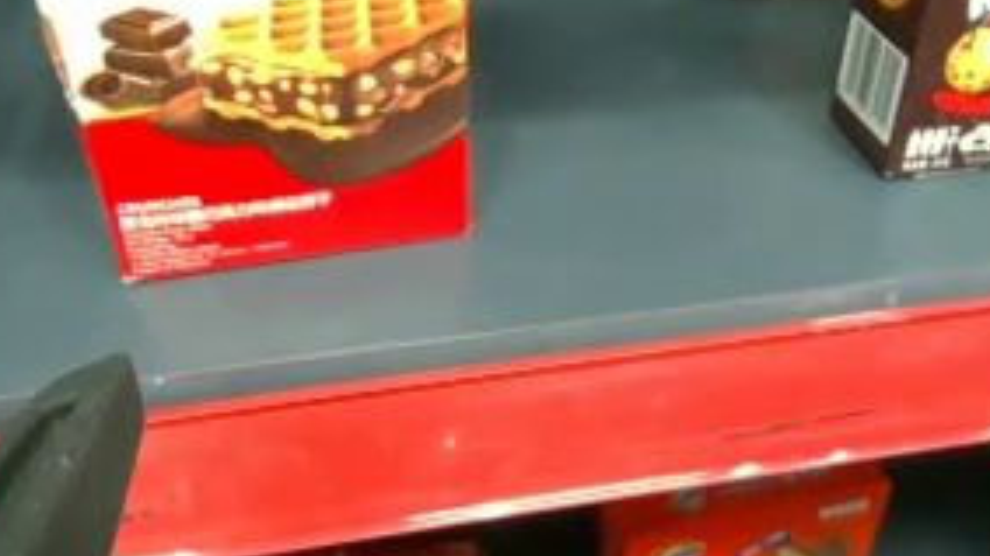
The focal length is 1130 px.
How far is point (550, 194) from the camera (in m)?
0.339
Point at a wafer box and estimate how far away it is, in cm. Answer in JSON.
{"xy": [267, 15], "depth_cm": 28.4}
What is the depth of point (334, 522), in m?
0.297
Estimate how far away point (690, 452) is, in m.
0.306
